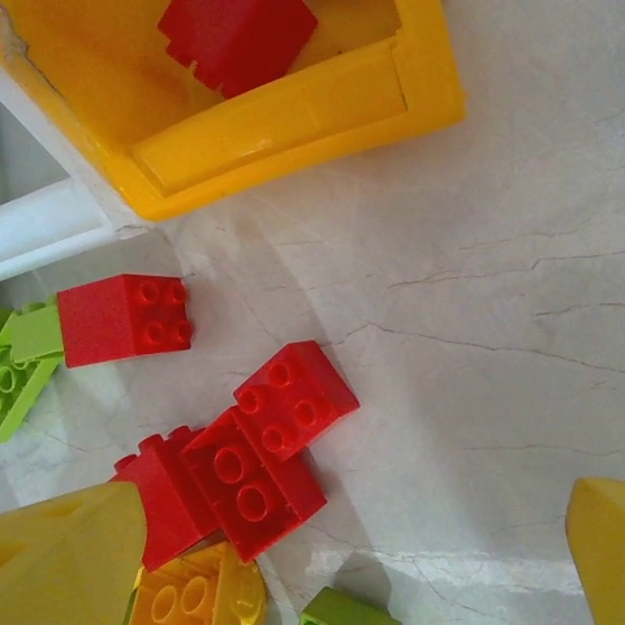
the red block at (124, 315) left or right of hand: Left.
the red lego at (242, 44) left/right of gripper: Left.
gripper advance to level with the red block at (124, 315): 0.10 m.
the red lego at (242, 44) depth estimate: 0.17 m.
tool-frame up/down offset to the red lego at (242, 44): Up by 0.08 m.
